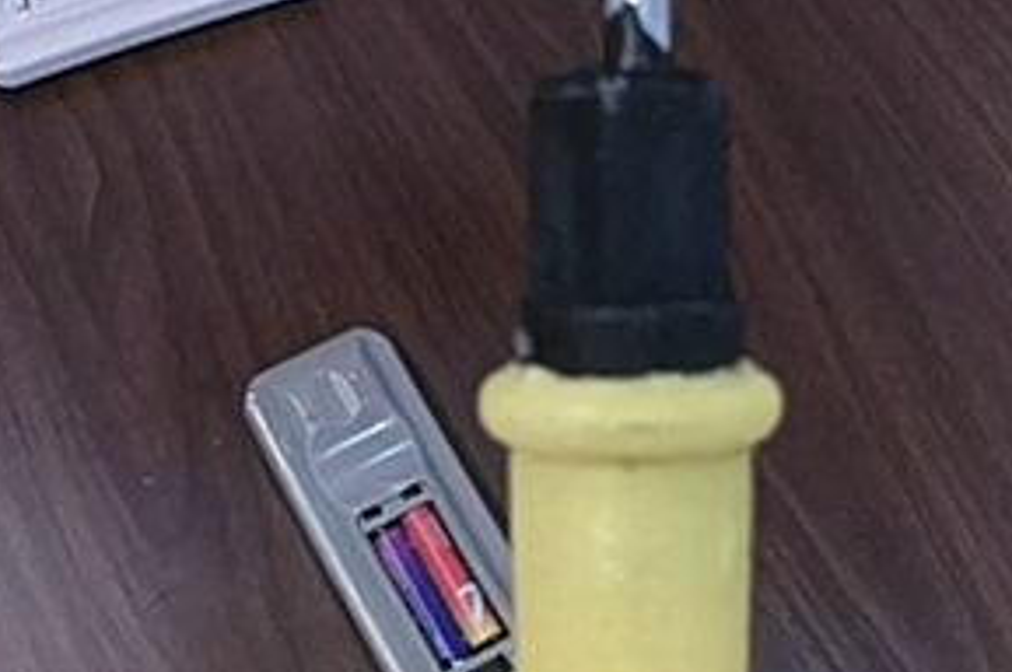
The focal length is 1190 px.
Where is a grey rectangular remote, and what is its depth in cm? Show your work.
Pixel: (411, 547)
Opposite edges: (337, 590), (484, 509)
Apparent span = √((484 - 337)² + (590 - 509)²) = 168 px
Actual span ≈ 4.8 cm
Depth = focal length · actual span / apparent span = 1190 · 4.8 / 168 = 34.0 cm
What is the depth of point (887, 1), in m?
0.459
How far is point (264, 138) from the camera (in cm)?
38.9
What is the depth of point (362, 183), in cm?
38.9
